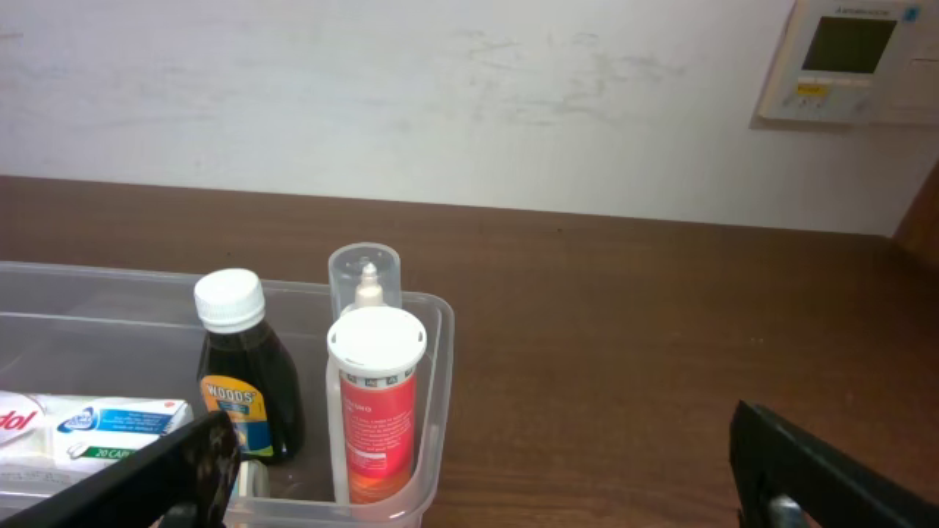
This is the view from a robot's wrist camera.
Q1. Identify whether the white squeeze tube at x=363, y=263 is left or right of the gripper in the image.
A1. left

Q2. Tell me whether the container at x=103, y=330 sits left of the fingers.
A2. yes

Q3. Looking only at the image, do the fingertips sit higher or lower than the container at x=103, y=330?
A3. lower

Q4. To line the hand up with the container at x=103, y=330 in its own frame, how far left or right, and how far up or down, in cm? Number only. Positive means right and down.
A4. -20.9, 7.7

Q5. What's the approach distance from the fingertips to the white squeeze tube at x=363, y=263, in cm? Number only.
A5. 11.1

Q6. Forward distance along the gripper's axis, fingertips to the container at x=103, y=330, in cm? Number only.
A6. 15.7

